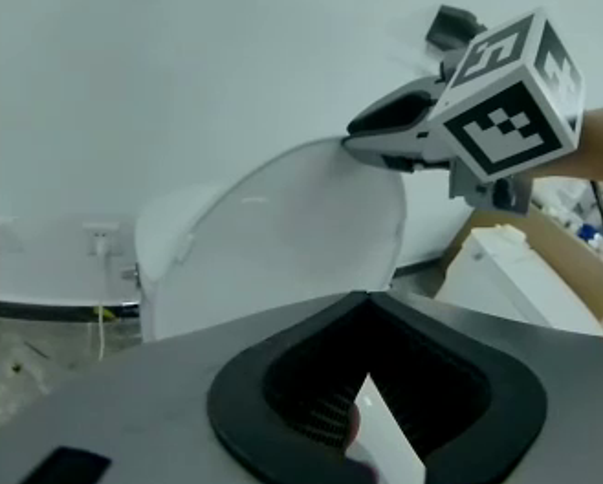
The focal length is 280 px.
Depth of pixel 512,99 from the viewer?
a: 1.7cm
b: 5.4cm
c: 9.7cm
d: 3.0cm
c
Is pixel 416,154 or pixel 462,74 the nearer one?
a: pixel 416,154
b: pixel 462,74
b
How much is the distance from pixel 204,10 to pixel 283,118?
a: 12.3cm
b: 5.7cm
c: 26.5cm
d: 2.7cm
c
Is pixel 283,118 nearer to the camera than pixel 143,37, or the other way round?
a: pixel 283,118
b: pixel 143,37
b
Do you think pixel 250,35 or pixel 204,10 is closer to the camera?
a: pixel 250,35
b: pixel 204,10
b
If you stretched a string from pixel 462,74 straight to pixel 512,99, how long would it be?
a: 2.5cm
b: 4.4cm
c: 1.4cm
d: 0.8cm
b
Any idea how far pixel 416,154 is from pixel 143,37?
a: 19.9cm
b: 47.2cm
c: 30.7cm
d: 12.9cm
b
